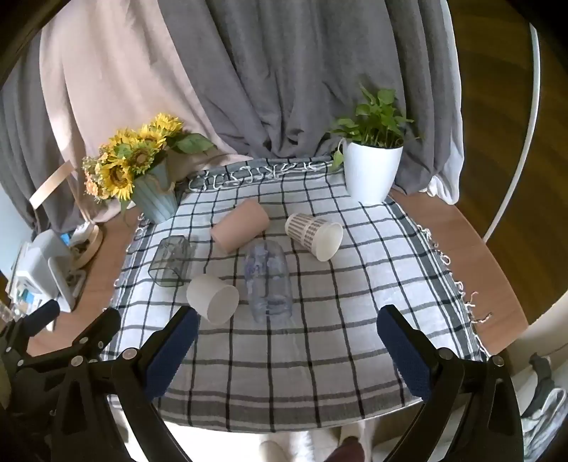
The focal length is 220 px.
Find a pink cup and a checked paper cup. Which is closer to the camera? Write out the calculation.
Pink cup: at (240, 229), depth ~ 41.3 cm
Checked paper cup: at (314, 235), depth ~ 36.8 cm
Compare the depths: 36.8 < 41.3
Closer to the camera: checked paper cup
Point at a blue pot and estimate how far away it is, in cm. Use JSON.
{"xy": [155, 198], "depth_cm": 47.6}
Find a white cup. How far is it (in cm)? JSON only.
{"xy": [213, 299], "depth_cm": 29.4}
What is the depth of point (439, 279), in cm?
33.8
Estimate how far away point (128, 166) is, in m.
0.33
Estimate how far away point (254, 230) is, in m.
0.43
